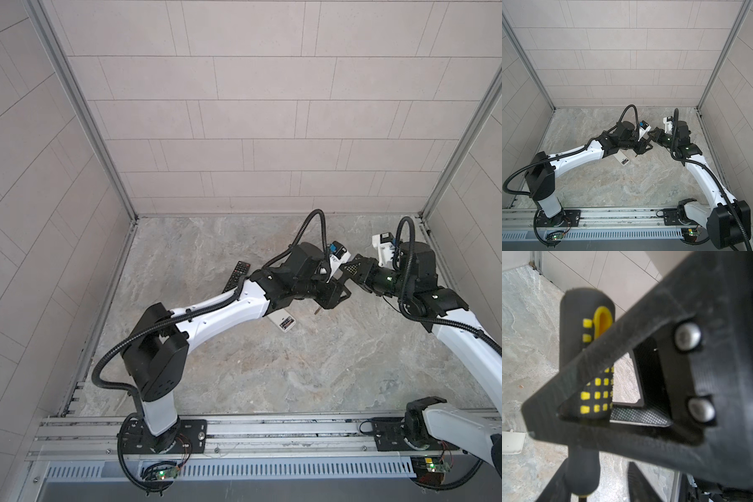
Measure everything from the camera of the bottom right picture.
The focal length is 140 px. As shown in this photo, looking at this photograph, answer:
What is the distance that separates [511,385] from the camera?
0.841ft

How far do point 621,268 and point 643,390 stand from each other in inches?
19.34

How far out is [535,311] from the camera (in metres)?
0.38

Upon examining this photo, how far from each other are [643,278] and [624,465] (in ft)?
1.61

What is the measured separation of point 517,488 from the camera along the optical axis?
0.625 ft

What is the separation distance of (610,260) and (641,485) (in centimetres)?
55.2

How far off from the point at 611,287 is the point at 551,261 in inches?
9.98

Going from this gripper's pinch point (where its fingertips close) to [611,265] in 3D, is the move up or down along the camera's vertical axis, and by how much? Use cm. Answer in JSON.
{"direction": "up", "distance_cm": 38.5}

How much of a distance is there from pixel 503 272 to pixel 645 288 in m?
0.45

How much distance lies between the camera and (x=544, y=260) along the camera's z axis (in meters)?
0.50

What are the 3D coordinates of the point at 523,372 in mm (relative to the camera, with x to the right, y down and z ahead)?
(-238, -9, 281)

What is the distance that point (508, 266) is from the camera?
1.391 feet

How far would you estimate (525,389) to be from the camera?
0.27 metres

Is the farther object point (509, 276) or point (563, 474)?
point (509, 276)

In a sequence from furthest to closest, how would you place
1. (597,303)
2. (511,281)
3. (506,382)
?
(511,281) → (506,382) → (597,303)

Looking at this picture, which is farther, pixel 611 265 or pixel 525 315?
pixel 611 265

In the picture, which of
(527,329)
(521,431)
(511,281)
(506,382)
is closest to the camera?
(521,431)

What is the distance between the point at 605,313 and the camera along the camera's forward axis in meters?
0.06

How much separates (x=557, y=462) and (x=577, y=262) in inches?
22.72

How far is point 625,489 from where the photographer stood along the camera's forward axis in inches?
11.12

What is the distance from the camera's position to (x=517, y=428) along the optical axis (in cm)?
22.7

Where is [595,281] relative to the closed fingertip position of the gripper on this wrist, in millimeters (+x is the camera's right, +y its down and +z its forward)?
(-98, -371, 412)

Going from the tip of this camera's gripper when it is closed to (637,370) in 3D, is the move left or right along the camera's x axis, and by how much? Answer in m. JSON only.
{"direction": "right", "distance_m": 0.025}

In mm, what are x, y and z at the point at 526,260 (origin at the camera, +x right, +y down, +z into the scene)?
(-372, -403, 476)

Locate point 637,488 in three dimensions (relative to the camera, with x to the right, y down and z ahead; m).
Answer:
(0.005, 0.053, 0.071)

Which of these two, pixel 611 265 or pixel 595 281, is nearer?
pixel 611 265

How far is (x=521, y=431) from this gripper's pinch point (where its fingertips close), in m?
0.23
